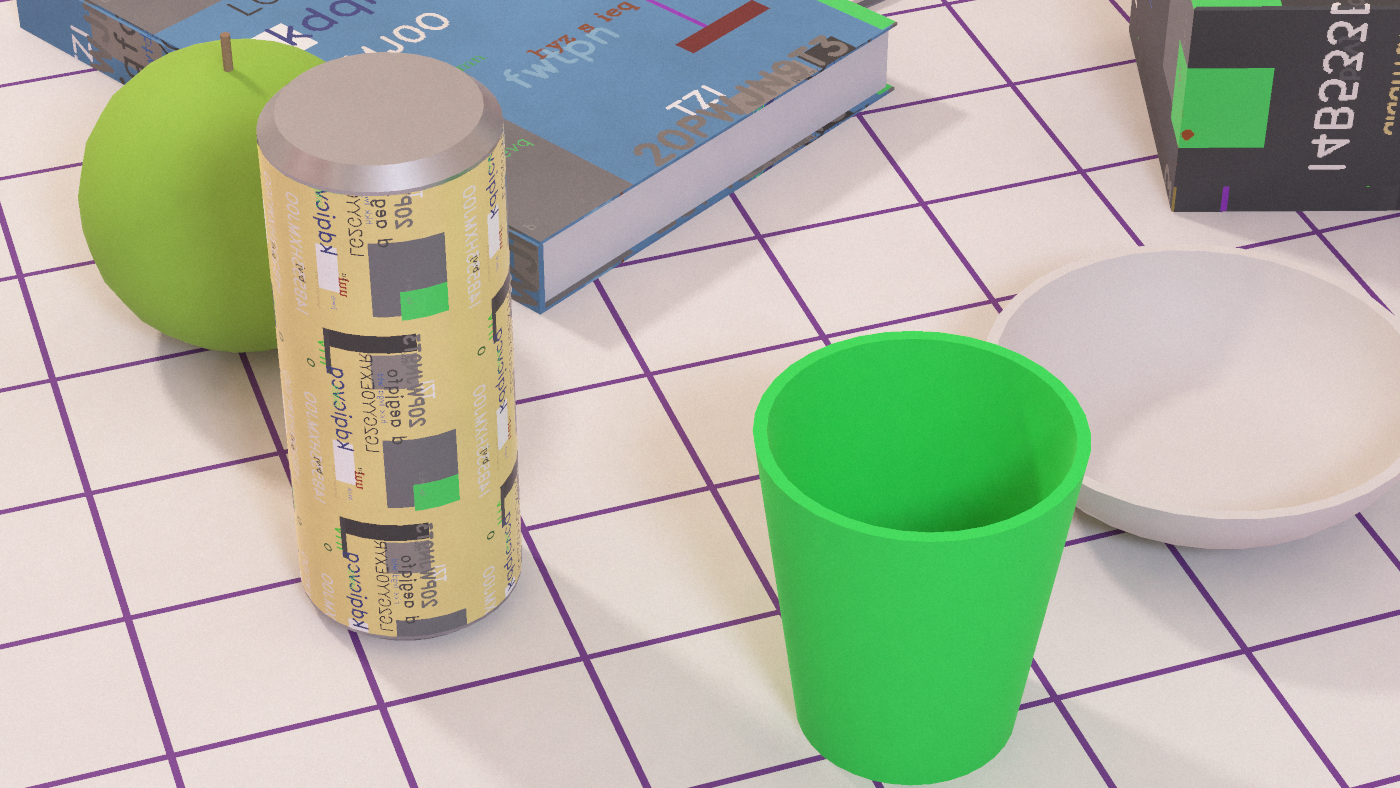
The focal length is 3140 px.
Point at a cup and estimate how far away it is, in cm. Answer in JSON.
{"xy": [911, 605], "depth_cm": 65.8}
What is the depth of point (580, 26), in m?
0.91
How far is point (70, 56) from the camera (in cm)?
94.3
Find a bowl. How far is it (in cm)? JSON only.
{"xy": [1218, 390], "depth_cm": 80.9}
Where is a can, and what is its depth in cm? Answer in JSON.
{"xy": [395, 340], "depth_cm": 67.9}
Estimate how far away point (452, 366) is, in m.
0.69
